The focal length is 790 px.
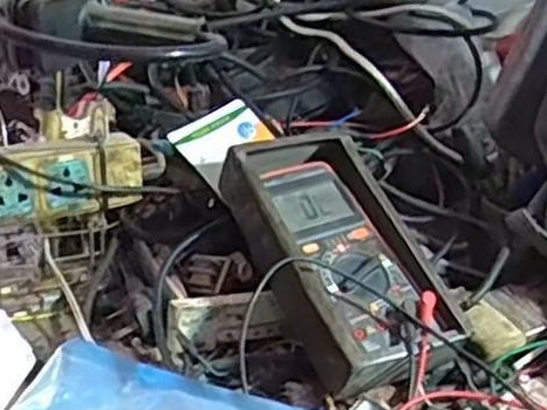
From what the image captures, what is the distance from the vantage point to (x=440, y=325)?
57.9 centimetres

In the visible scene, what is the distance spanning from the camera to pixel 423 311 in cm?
56.9

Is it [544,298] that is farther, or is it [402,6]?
[402,6]

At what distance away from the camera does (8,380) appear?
40.9cm

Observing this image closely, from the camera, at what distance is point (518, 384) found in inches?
23.68

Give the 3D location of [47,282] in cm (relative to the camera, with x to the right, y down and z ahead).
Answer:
(-18.9, 6.5, 66.0)

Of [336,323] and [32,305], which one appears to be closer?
[336,323]

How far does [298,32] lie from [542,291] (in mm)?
422

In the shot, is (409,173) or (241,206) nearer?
(241,206)

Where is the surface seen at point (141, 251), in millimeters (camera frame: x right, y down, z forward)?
(-116, 41, 694)

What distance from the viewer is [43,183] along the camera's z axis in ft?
1.90

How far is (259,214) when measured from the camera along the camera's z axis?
59.9 cm

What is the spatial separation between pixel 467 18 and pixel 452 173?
0.29 m

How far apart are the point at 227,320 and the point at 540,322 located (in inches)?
10.22

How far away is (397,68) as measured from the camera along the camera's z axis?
3.268ft

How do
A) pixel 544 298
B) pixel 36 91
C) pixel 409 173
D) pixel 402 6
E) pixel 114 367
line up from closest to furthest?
pixel 114 367 → pixel 36 91 → pixel 544 298 → pixel 409 173 → pixel 402 6

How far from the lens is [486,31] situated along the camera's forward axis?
0.91 metres

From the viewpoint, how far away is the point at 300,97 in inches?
35.35

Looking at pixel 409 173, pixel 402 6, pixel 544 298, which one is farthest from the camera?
pixel 402 6

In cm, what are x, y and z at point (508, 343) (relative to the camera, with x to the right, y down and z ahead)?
(18.6, 11.0, 62.9)

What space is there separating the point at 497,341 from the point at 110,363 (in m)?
0.31

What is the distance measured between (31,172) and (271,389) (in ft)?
0.77

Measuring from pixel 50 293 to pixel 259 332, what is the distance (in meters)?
0.18
